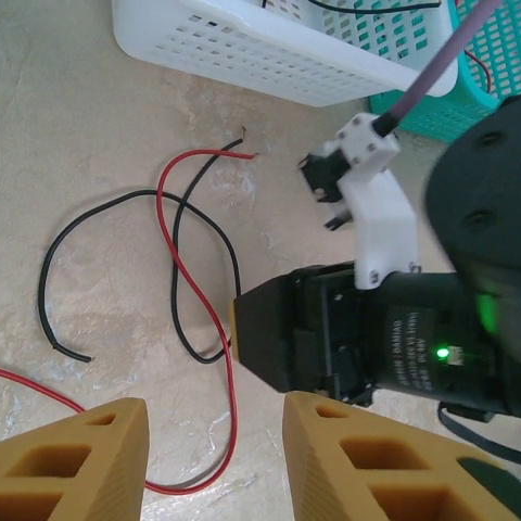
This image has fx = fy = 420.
For alignment with the white basket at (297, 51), the direction of travel is right.
Seen from the hand camera, aiming at the white basket calls for a shift up.
For the fingertips to be even with the white basket, the arm must advance 180 mm.
